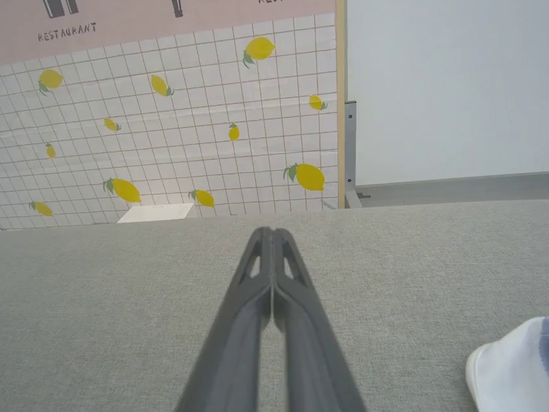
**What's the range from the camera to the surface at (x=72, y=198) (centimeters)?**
97.2 centimeters

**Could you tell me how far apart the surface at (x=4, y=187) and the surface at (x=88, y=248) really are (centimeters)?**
85.8 centimeters

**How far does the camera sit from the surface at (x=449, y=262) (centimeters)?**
31.7 centimeters

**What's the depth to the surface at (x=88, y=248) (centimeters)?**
40.3 centimeters

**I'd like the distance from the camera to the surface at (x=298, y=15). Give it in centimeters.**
69.4 centimeters

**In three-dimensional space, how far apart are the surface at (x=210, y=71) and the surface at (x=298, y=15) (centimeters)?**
23.6 centimeters

